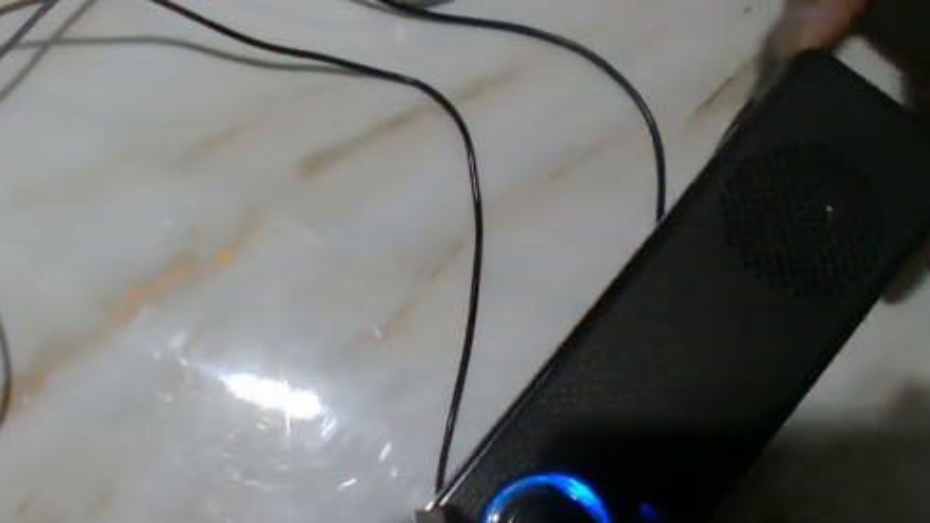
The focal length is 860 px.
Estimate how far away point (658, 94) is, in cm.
30.5
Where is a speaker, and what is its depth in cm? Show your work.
Position in the image: (662, 398)
Edge pixels: (623, 271), (794, 407)
Span in the image = √((794 − 623)² + (407 − 271)²) = 218 px
Actual span ≈ 5.7 cm
Depth = focal length × actual span / span in the image = 860 × 5.7 / 218 = 22.5 cm
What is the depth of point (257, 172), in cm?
30.1
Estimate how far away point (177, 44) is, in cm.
30.7
